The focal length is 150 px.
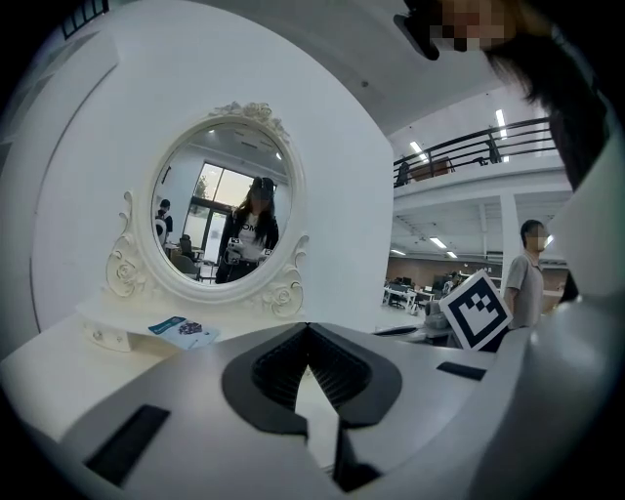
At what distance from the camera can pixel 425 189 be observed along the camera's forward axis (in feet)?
7.43

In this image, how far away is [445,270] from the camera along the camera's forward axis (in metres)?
4.72

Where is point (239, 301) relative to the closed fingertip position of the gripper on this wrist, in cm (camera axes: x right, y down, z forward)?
(-22.7, 11.2, 31.3)

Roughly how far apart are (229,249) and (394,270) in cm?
645.8

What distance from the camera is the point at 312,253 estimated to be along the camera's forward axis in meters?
0.58

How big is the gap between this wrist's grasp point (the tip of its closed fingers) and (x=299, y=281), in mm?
424

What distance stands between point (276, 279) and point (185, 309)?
0.30 meters

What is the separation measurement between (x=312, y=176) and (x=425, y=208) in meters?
3.06

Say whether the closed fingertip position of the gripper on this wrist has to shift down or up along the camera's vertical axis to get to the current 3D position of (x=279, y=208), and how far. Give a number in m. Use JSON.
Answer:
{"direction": "up", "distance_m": 0.199}

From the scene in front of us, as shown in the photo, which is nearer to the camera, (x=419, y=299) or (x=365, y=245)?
(x=365, y=245)

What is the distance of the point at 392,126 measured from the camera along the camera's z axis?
310.8 centimetres

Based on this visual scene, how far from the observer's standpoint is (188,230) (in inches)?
15.21

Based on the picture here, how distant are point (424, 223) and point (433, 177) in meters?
1.62

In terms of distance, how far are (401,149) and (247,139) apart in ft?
19.93

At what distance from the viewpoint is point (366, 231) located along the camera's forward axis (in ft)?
2.44

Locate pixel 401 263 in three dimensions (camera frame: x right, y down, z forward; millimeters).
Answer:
(3868, 596, 5550)

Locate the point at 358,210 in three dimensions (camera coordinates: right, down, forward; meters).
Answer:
(0.250, -0.196, 0.709)

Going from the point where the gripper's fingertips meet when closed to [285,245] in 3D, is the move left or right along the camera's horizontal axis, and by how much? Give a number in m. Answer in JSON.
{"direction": "left", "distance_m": 0.089}

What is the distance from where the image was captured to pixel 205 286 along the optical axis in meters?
0.38

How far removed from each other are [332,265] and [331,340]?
0.56 metres

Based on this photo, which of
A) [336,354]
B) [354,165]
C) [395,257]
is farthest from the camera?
[395,257]

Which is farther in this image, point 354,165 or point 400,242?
point 400,242

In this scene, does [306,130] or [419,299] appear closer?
[306,130]

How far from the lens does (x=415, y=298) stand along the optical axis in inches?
195.77

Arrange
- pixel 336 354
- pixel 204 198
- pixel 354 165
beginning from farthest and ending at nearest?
pixel 354 165 > pixel 204 198 > pixel 336 354

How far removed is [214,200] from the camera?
424 millimetres

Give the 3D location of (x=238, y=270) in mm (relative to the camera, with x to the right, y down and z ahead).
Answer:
(-232, 72, 452)
